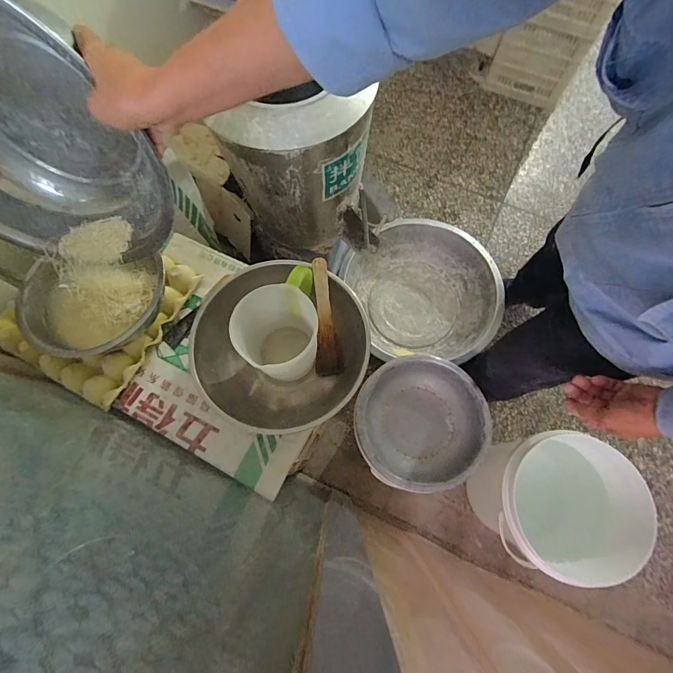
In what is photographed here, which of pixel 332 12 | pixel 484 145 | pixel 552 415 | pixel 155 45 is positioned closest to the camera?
pixel 332 12

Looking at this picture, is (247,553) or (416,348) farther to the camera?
(416,348)

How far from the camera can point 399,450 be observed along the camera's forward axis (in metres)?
0.890

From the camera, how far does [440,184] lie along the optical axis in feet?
4.836

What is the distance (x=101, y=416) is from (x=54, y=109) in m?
0.453

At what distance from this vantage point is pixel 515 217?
141.3 cm

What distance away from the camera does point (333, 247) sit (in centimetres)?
103.8

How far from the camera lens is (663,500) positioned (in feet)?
3.515

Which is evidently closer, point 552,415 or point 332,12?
point 332,12

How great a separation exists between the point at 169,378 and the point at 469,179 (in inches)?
53.53

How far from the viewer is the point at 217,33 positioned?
0.294 m

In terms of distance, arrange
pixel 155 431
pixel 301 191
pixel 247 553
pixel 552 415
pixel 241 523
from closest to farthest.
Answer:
1. pixel 247 553
2. pixel 241 523
3. pixel 155 431
4. pixel 301 191
5. pixel 552 415

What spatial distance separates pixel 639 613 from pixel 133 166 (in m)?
1.556

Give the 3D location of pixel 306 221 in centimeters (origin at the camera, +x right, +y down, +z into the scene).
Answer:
(-7.5, -28.2, 90.3)

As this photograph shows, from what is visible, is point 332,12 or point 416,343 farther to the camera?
point 416,343

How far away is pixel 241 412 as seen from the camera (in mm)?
592

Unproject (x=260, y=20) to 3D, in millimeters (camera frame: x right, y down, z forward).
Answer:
(-57, -240, 278)

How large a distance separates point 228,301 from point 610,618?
125.2 centimetres

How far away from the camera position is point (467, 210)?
4.707ft

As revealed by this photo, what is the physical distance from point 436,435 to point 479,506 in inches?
13.41

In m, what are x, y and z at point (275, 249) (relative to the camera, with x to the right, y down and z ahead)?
(-0.181, -0.259, 1.094)

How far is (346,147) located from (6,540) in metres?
0.724

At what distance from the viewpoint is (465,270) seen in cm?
129.3
